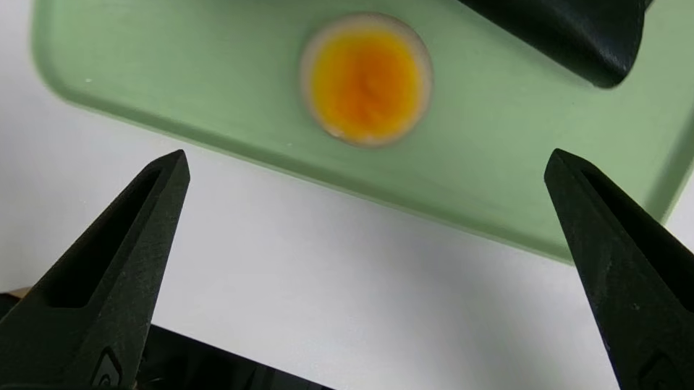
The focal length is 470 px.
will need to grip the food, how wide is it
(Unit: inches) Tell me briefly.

Looks like 2.7 inches.

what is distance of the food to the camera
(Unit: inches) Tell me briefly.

I'd estimate 9.6 inches.

